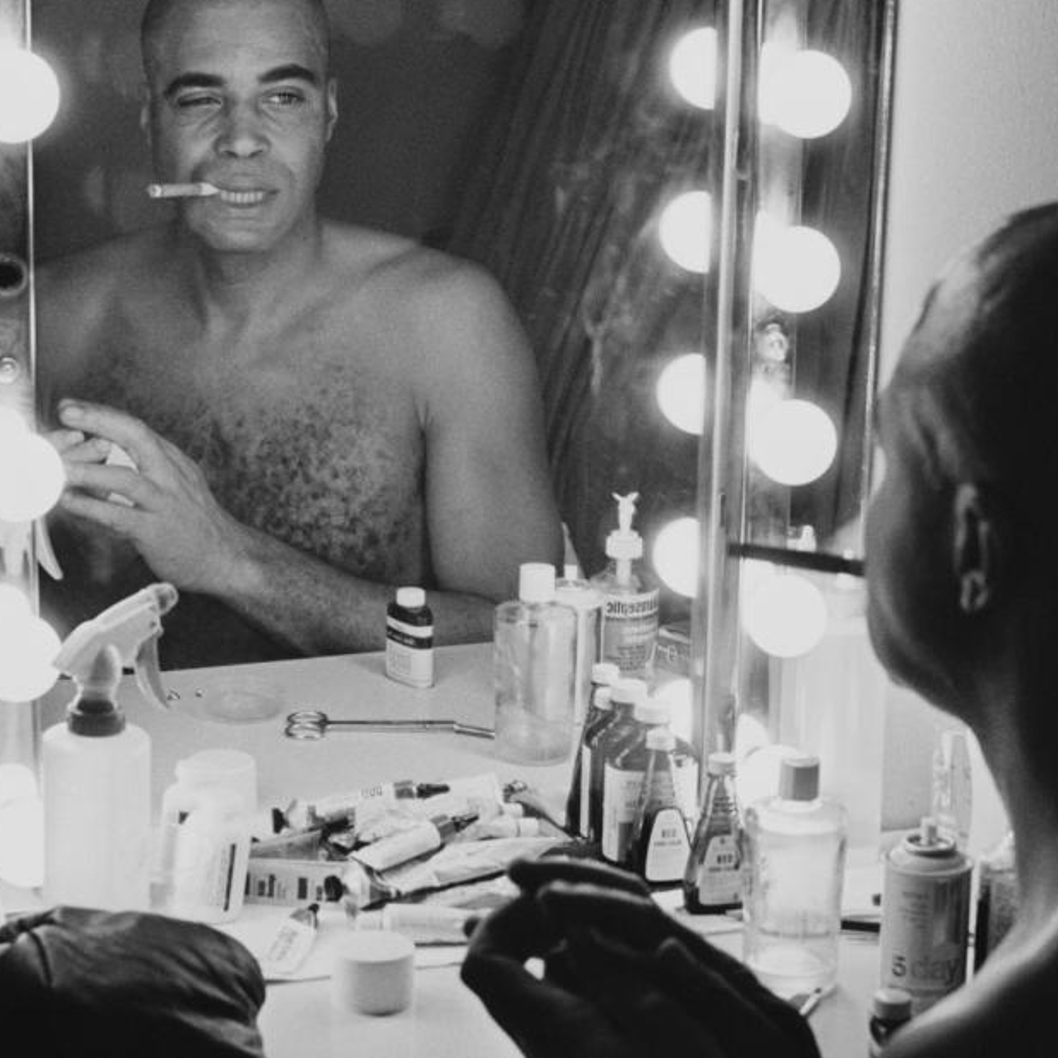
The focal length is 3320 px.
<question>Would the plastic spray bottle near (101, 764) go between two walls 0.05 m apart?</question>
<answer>no</answer>
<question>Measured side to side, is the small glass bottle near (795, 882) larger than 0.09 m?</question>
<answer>no</answer>
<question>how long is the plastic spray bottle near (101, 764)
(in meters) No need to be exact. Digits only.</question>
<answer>0.2</answer>
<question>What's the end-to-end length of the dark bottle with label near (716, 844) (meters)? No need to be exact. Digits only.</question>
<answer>0.1</answer>
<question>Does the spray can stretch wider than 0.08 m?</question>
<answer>no</answer>
